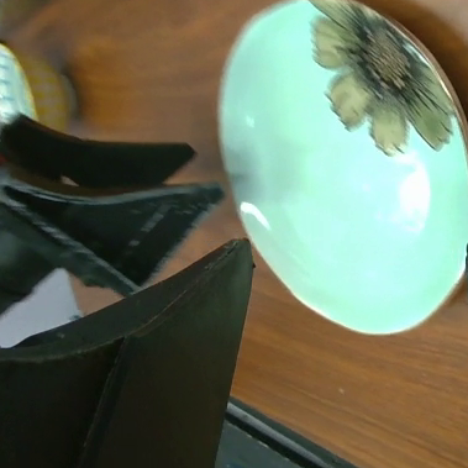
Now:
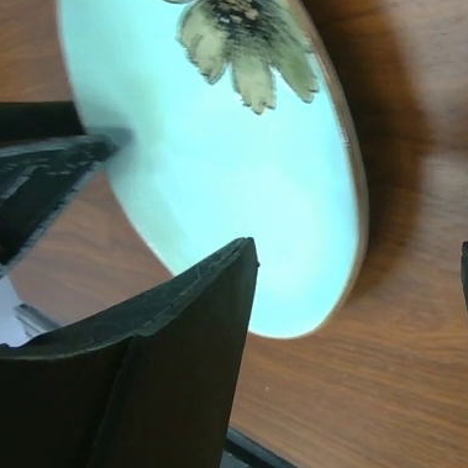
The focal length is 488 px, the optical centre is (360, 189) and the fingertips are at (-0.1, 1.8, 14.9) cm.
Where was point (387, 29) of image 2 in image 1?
out of view
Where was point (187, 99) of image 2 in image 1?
[323, 140]
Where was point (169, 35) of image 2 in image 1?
[319, 91]
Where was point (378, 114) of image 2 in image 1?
out of view
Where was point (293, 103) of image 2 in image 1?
[422, 148]
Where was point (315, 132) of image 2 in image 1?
[438, 172]
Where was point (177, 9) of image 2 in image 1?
[331, 73]
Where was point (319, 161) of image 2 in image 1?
[438, 193]
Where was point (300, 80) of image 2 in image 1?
[432, 133]
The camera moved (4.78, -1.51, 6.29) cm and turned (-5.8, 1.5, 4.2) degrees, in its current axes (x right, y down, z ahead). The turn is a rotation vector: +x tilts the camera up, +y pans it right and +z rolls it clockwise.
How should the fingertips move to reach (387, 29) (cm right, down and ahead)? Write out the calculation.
Match in image 1: out of view, so can't triangulate
Depth by eye ≈ 15.7 cm
Right of the camera = (x - centre x) * depth / focal length = (387 - 360) * 15.7 / 488 = 0.9 cm
Down from the camera = (y - centre y) * depth / focal length = (29 - 189) * 15.7 / 488 = -5.1 cm
Offset = (right, down, depth) - fingertips = (0.9, -5.1, 15.7) - (-0.1, 1.8, 14.9) = (1.0, -6.9, 0.8) cm
If I closed now, would that point be between the fingertips? no
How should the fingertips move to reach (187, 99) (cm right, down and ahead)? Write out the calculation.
Match in image 1: (323, 140)
Lens distortion: small
With the camera's turn undone = (323, 140) rotated by (5.8, -1.5, -4.2) degrees = (304, 93)
Parallax in x = 304 - 187 = 117 px
Pixels from centre = 304 - 360 = -56 px
Depth = (focal length * move right - pixels from centre * move ahead) / parallax = (488 * 4.78 - (-56) * 6.29) / 117 = (2332.64 - (-352.24)) / 117 = 2684.88 / 117 = 22.9 cm
Right of the camera = (x - centre x) * depth / focal length = (187 - 360) * 22.9 / 488 = -8.1 cm
Down from the camera = (y - centre y) * depth / focal length = (99 - 189) * 22.9 / 488 = -4.2 cm
Offset = (right, down, depth) - fingertips = (-8.1, -4.2, 22.9) - (-0.1, 1.8, 14.9) = (-8.0, -6.0, 8.0) cm
If I closed now, would that point be between the fingertips? no
